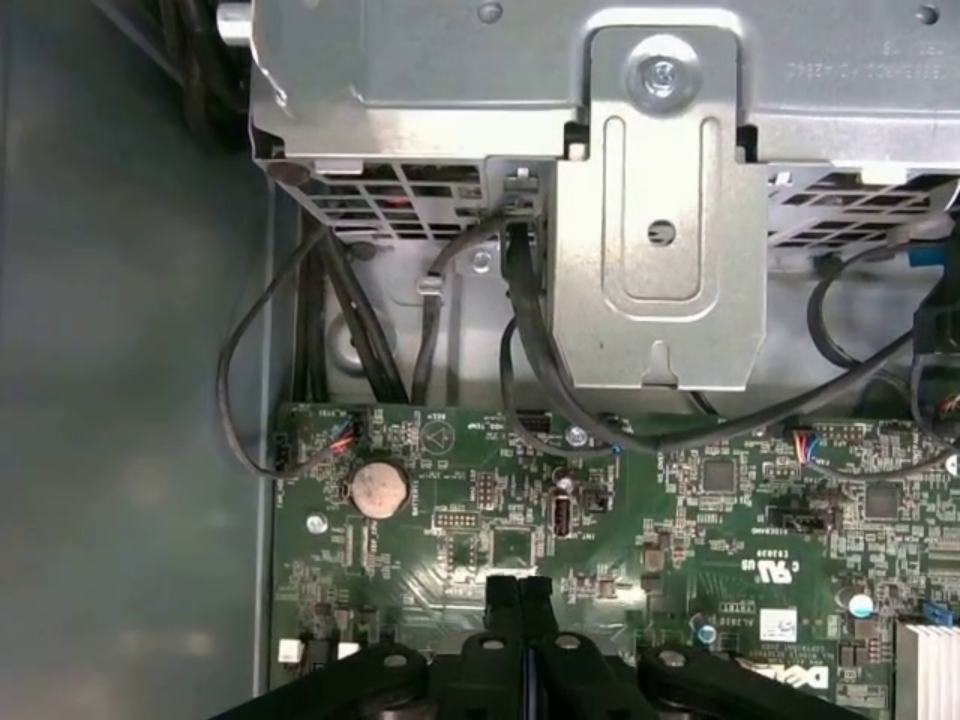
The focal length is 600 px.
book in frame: N.
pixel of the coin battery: x=377, y=486
